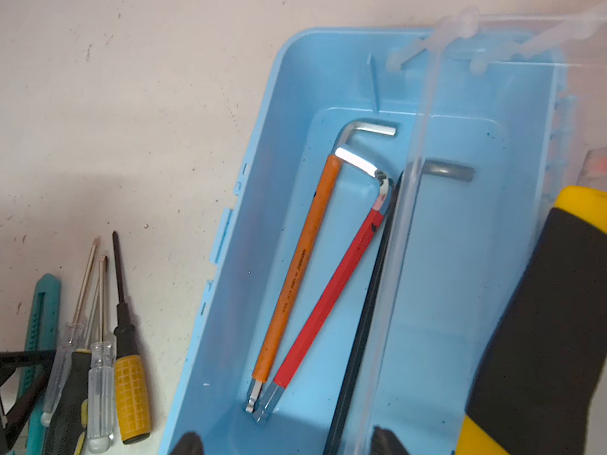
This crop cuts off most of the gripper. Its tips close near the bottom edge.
Q1. In the left-right direction, how far is the yellow-and-black utility knife at pixel 549,338 from the fingers? I need it in mm.
A1. right 102 millimetres

Q2. Measured only along the gripper's pointing direction, how far away from the fingertips is the yellow-and-black utility knife at pixel 549,338? I need it in mm.
A2. approximately 46 millimetres

